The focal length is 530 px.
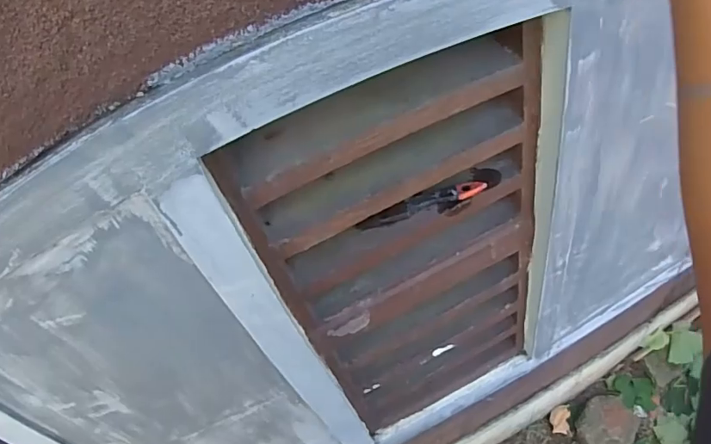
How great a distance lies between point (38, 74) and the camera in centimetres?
31.2

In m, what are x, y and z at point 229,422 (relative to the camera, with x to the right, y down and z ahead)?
(-0.185, 0.283, 0.705)

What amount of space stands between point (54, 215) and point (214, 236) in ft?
0.486

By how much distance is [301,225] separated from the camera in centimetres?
58.3

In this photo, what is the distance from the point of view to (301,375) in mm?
706

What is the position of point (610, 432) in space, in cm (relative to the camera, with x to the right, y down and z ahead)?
(76.8, 62.7, 137.5)

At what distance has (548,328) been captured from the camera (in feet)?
3.126

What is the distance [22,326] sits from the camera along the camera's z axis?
1.413 feet

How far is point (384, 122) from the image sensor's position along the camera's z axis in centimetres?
53.0

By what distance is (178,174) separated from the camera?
0.405 m

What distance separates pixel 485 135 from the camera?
0.628 metres

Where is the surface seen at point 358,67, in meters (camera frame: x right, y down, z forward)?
(0.001, -0.124, 0.414)

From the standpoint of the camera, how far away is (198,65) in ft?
1.205
